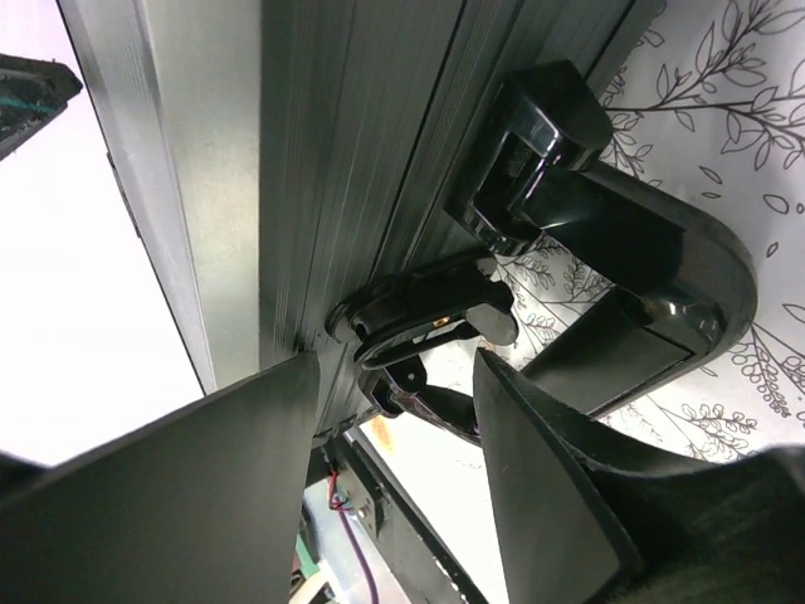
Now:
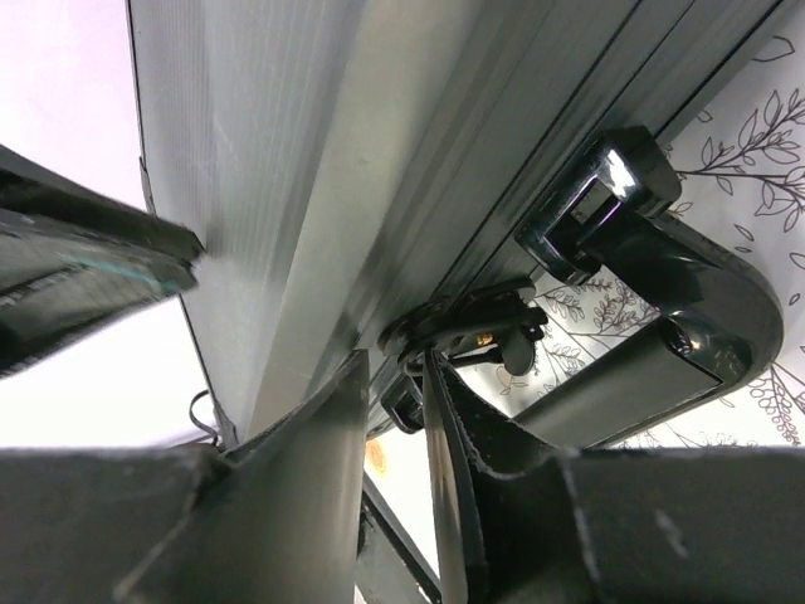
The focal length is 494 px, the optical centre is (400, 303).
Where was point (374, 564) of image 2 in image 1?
[394, 538]
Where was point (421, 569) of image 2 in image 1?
[440, 545]
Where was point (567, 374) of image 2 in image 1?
[544, 345]
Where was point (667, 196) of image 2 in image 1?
[592, 145]
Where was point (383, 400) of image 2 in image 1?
[361, 386]
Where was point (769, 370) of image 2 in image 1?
[749, 333]
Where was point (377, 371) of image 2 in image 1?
[340, 358]
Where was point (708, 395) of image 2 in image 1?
[682, 366]
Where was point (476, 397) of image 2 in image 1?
on the gripper
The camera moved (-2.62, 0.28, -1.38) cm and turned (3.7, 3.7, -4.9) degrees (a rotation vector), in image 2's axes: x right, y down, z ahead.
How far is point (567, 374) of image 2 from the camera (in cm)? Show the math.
Match in image 1: (544, 345)
Lens distortion: small
Corrected for the turn = (544, 345) rotated by (-3.7, -3.7, 4.9) degrees = (506, 387)
Parallax in x = 506 - 567 = -61 px
Pixels from centre = 506 - 400 = 106 px
Depth = (focal length * move right - pixels from centre * move ahead) / parallax = (494 * (-2.62) - 106 * (-1.38)) / (-61) = (-1294.28 - (-146.28)) / (-61) = -1148 / (-61) = 18.8 cm
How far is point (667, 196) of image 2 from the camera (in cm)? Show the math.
Match in image 1: (592, 145)
Lens distortion: small
Corrected for the turn = (592, 145) rotated by (-3.7, -3.7, 4.9) degrees = (564, 197)
Parallax in x = 564 - 667 = -103 px
Pixels from centre = 564 - 400 = 164 px
Depth = (focal length * move right - pixels from centre * move ahead) / parallax = (494 * (-2.62) - 164 * (-1.38)) / (-103) = (-1294.28 - (-226.32)) / (-103) = -1067.96 / (-103) = 10.4 cm
